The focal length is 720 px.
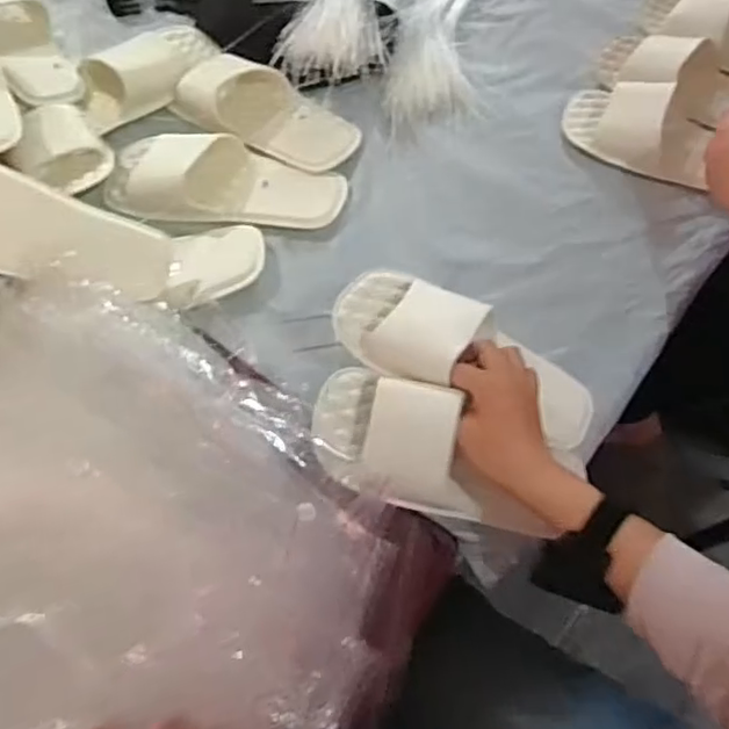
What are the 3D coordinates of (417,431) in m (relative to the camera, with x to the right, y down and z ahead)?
(0.041, 0.050, 0.553)

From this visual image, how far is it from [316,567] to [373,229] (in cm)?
35.1

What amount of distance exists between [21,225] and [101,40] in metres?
0.405

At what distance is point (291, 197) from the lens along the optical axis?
2.508ft

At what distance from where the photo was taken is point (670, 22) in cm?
78.1

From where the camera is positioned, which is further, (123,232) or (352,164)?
(352,164)

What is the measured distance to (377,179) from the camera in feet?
2.523

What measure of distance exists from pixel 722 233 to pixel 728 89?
204 millimetres

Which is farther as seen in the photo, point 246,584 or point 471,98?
point 471,98

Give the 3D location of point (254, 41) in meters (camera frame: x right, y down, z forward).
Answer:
(-0.125, -0.373, 0.826)

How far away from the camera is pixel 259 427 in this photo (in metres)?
0.582

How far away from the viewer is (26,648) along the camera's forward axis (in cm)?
56.7

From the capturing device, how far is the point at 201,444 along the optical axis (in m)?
0.581

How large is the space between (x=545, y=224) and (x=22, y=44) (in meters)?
0.637

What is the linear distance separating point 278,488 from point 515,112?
49.7cm

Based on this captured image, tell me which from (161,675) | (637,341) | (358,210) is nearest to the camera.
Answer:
(161,675)

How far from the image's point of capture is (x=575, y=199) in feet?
2.342

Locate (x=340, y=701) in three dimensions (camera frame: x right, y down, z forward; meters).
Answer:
(-0.015, 0.229, 0.512)

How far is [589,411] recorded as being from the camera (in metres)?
0.613

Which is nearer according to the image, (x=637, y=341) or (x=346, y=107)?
(x=637, y=341)

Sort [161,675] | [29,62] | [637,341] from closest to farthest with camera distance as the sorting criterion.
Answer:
[161,675], [637,341], [29,62]

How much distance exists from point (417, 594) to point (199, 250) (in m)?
0.385

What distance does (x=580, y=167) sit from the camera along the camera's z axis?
0.737 metres
